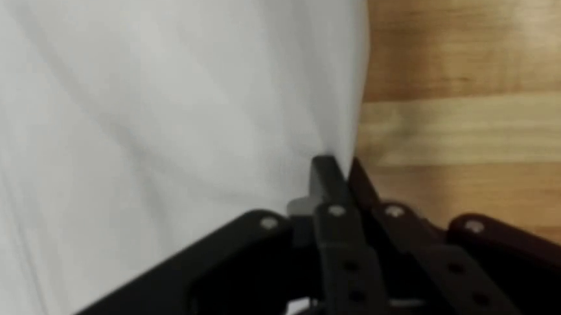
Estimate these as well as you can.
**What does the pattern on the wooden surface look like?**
It has straight bands of lighter and darker wood running side to side.

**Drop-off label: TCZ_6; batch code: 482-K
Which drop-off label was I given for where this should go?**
The drop-off label is TCZ_6.

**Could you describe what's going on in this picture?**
A black gripper at the bottom of the view is closed on or near the edge of a white cloth. The cloth covers much of the left side, and a wooden surface shows on the right. The picture is a little blurry.

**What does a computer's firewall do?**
Filters network traffic to block unwanted connections

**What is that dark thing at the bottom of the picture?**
It's a black gripper with jointed parts and small round fasteners.

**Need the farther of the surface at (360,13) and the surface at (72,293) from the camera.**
The surface at (72,293)

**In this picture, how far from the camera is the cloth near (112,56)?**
0.177m

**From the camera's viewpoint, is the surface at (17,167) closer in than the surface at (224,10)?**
No

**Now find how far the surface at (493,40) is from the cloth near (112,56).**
0.136m

